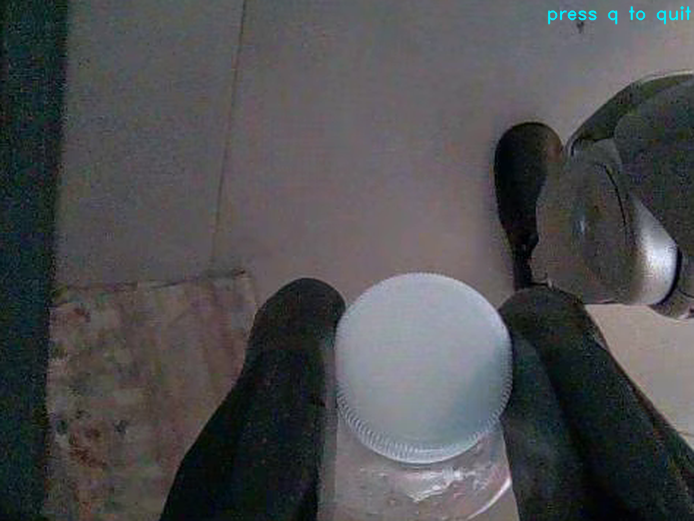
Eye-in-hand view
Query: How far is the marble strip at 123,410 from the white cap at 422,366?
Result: 692 mm
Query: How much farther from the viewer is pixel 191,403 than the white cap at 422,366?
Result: 606 mm
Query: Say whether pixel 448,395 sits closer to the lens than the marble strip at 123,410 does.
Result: yep
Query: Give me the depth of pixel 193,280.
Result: 672 mm
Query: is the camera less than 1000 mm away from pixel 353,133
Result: yep
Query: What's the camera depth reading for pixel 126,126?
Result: 655 mm
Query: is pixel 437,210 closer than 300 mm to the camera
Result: nope
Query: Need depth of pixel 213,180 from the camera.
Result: 654 mm
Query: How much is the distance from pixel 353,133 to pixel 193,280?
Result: 239 mm
